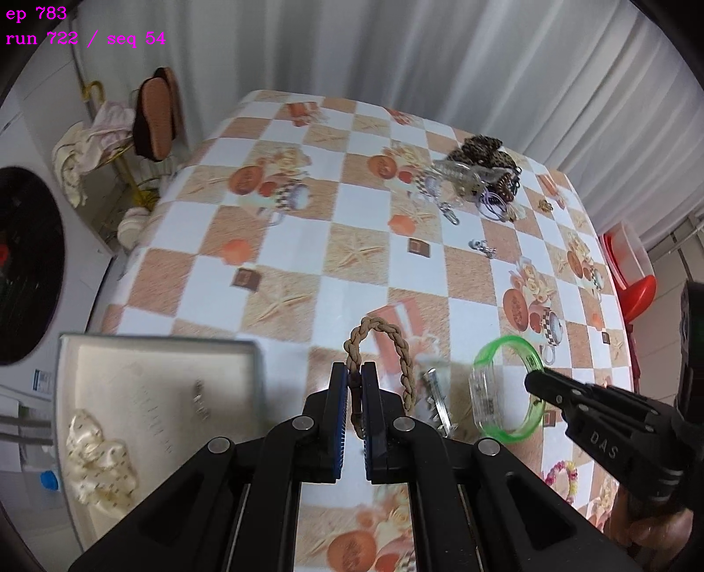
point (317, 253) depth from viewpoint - 25.8 cm
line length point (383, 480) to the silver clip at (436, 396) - 17.4 cm
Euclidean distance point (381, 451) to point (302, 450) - 2.2 cm
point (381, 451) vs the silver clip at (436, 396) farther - The silver clip at (436, 396)
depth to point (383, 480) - 6.3 cm
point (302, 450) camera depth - 6.8 cm
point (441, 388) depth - 22.5 cm
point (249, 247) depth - 24.5 cm
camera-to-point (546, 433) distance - 22.0 cm
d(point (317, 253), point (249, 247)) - 6.7 cm
